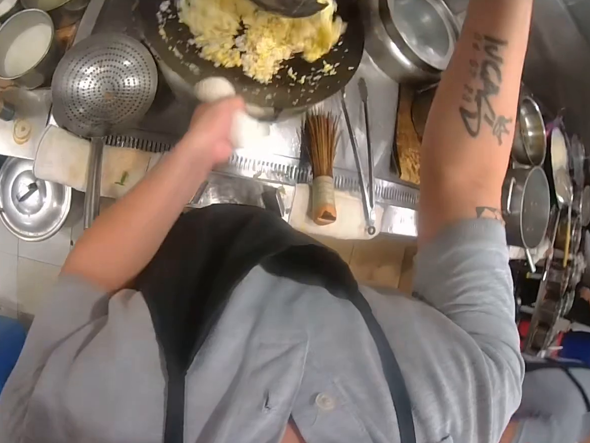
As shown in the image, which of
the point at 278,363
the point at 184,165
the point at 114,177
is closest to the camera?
the point at 278,363

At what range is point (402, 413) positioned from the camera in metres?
0.169

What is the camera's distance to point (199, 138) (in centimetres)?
37.1

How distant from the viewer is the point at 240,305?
0.790 ft

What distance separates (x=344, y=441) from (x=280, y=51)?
64.0 centimetres

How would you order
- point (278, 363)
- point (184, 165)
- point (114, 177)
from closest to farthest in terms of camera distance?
point (278, 363) → point (184, 165) → point (114, 177)

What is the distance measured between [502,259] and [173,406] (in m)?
0.279

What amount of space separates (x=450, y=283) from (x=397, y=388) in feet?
0.343

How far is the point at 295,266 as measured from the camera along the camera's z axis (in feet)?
1.074

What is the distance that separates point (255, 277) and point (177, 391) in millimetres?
142

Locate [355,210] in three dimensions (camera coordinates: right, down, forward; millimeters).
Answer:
(150, -26, 760)

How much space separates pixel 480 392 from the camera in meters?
0.175

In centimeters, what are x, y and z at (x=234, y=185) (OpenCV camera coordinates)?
(-12.7, -7.6, 64.0)

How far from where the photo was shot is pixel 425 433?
0.520 feet

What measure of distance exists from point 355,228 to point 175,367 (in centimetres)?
64.1

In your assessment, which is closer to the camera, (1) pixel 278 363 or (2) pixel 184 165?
(1) pixel 278 363

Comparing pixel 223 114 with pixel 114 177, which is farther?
pixel 114 177

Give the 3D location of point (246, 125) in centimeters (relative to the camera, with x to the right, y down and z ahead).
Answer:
(-6.7, -13.6, 41.8)

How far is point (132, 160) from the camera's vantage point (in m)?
0.571

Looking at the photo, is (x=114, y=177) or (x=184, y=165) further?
(x=114, y=177)

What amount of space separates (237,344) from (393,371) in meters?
0.113

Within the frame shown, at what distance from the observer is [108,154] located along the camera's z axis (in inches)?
21.31

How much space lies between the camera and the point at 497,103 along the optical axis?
22.0 cm
